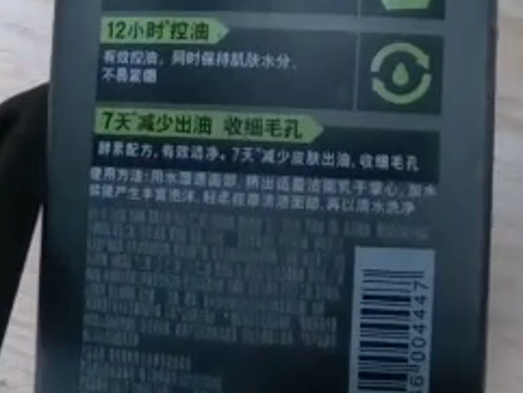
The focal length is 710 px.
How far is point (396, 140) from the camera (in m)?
0.09
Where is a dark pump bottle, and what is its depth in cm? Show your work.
Position in the image: (263, 272)
Edges: (50, 110), (490, 124)
Apparent span = sqrt((490 - 50)^2 + (124 - 110)^2) = 440 px
Actual span ≈ 6.2 cm
Depth = focal length * actual span / apparent span = 710 * 6.2 / 440 = 10.0 cm
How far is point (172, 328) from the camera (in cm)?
9.6
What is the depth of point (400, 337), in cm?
9.3
